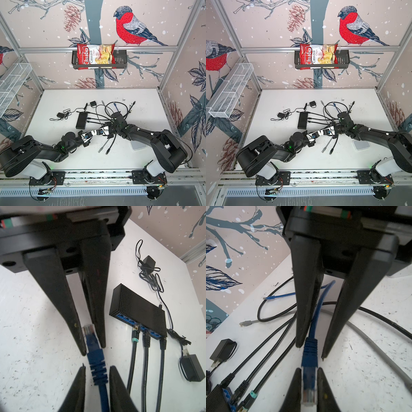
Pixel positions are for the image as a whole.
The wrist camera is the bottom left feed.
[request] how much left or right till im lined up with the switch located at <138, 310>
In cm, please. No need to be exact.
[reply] The side offset from the fingertips to the switch located at <138, 310> works out to 9 centimetres right.
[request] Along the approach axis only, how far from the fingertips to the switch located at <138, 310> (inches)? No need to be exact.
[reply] Along where the gripper points, the separation between its tips and the switch located at <138, 310> is 6 inches.
